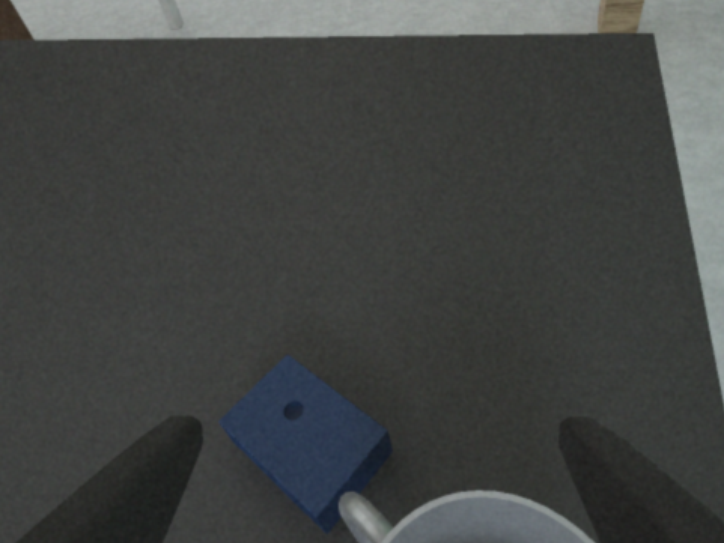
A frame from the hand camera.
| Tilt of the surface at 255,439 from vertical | 90° |
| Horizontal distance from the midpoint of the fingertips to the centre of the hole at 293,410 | 127 millimetres |
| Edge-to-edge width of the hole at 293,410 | 12 millimetres |
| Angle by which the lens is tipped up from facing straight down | 42° |
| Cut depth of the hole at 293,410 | 6 millimetres |
